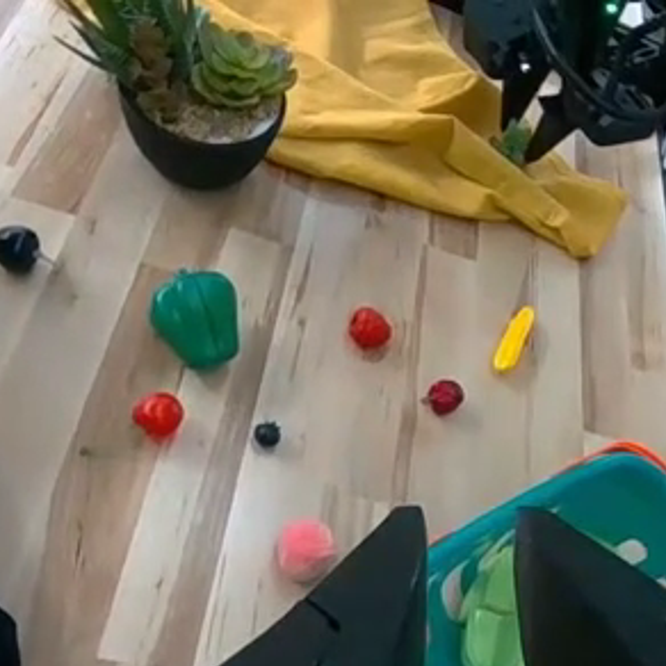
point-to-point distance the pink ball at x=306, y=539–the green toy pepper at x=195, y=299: 14.3 centimetres.
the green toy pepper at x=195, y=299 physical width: 4.5 centimetres.
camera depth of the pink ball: 38.3 centimetres.
